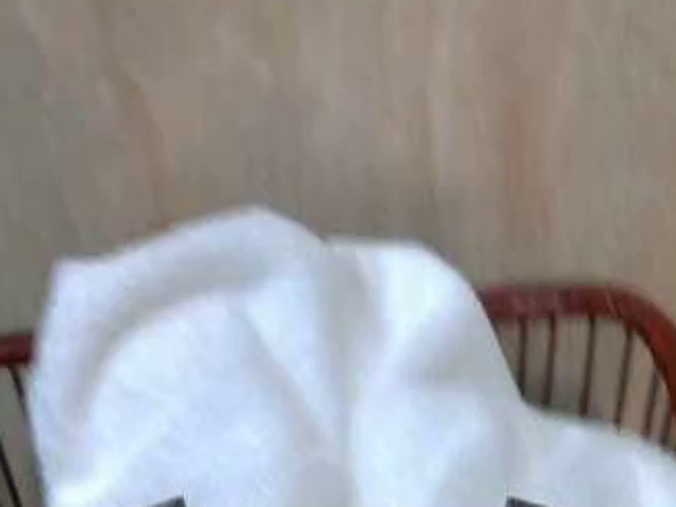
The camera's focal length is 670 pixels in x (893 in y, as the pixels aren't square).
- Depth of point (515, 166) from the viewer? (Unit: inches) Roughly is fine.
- 17 in
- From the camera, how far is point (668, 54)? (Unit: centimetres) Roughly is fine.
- 40 cm
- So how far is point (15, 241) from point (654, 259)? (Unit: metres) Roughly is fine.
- 0.42 m
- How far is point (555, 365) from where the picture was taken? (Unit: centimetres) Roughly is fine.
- 43 cm
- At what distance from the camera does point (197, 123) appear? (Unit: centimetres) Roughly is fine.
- 39 cm
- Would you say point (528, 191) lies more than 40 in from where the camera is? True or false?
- false
